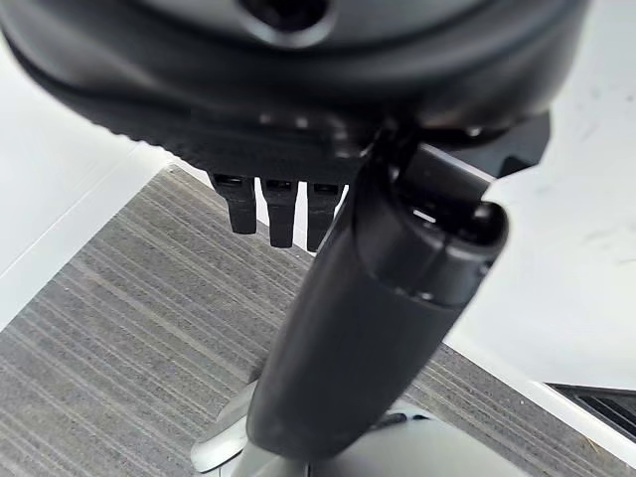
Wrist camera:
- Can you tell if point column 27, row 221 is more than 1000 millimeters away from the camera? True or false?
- False
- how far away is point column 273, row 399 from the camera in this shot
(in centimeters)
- 8.6 centimeters
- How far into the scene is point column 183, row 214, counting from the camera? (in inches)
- 25.7 inches
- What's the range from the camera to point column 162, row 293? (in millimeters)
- 604 millimeters
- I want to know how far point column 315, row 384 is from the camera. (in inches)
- 3.0 inches
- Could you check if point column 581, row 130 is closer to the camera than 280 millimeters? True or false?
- True
